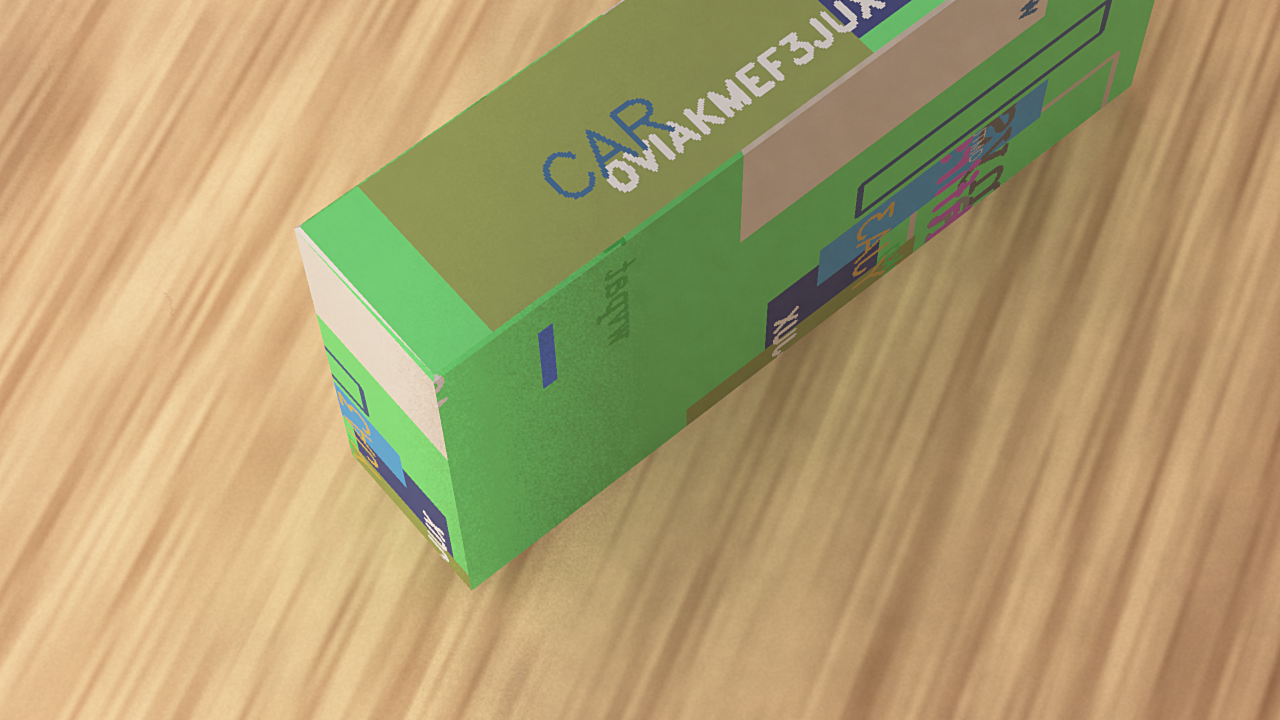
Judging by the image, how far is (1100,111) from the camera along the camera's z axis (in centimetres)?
59.7

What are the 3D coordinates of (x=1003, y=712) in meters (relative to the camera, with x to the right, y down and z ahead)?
(0.073, 0.071, 0.531)

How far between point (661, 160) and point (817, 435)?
102mm

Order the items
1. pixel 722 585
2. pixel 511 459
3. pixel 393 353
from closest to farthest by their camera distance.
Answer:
pixel 393 353
pixel 511 459
pixel 722 585

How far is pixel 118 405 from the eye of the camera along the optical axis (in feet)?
1.856

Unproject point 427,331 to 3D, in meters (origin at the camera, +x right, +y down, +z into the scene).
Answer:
(-0.037, -0.005, 0.463)

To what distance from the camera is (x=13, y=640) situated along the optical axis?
1.775ft

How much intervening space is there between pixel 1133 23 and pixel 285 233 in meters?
0.191

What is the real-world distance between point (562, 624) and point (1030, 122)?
0.149m

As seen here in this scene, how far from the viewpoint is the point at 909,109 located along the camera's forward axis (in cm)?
51.9

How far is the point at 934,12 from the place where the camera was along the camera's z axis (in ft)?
1.620

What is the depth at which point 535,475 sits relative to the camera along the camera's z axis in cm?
52.3

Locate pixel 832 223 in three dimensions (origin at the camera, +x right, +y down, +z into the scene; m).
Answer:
(0.039, -0.028, 0.534)

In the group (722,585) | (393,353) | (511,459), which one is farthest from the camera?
(722,585)

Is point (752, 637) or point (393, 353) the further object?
point (752, 637)

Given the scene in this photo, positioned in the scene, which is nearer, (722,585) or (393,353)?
(393,353)

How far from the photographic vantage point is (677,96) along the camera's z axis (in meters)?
0.485

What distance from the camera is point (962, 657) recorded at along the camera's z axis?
0.537 m

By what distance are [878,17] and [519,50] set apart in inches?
5.31

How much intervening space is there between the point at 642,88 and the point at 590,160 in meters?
0.018

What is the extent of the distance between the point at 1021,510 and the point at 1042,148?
8.7 centimetres

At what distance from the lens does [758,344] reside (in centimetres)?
55.5
